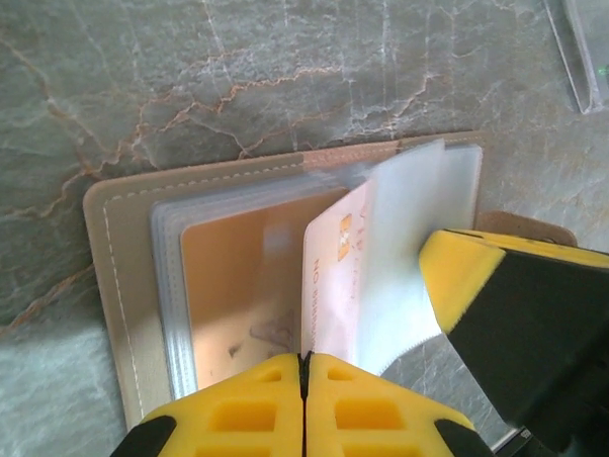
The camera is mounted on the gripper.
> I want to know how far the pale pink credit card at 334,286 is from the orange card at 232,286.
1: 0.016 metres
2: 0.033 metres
2: 0.033 metres
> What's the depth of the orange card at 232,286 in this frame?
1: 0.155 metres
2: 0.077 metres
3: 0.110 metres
3: 0.110 metres
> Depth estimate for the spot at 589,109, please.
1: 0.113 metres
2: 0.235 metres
2: 0.235 metres
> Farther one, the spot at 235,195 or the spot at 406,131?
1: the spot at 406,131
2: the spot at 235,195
1: the spot at 406,131
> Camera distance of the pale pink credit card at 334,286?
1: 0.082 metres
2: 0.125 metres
2: 0.125 metres
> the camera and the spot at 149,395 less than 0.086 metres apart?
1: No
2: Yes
1: No
